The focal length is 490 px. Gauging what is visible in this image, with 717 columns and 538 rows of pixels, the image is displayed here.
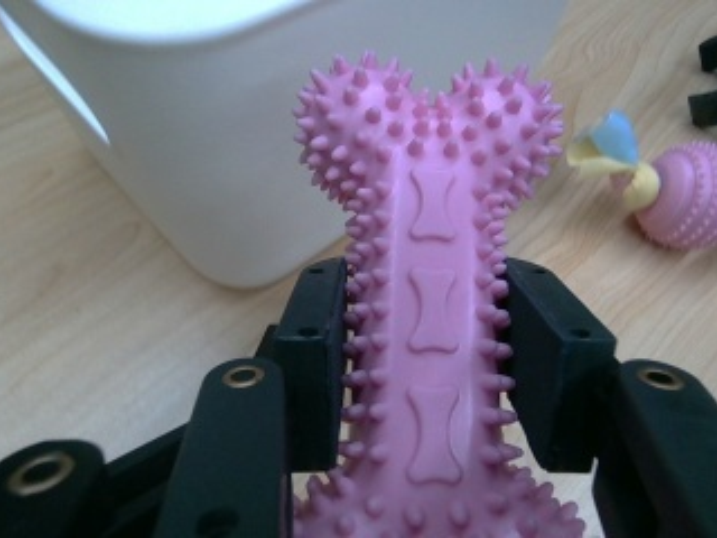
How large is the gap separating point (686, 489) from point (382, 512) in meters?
0.036

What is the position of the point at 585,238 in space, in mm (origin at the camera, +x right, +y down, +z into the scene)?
(132, -18, 278)

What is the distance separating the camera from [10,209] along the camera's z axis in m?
0.265

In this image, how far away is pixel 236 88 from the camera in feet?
0.422

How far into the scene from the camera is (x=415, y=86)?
0.191 metres

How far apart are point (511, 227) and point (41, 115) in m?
0.291

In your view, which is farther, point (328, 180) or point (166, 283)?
point (166, 283)

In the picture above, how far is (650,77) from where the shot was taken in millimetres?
355

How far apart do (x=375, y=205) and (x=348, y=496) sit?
0.045 metres

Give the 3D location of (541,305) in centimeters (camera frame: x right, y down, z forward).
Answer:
(2.9, 0.6, 7.5)

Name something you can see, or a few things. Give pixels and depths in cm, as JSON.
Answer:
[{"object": "pink spiked bone toy", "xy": [438, 303], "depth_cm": 7.5}, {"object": "pink ribbed ball toy", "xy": [697, 196], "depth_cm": 24.0}]

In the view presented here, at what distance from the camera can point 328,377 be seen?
71 mm

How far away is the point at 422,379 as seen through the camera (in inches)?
2.81

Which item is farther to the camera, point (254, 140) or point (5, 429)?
point (5, 429)

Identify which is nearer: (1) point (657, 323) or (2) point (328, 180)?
(2) point (328, 180)

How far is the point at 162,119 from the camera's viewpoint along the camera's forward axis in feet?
0.432

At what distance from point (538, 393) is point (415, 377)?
2.0 cm

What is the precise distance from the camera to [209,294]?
247 mm
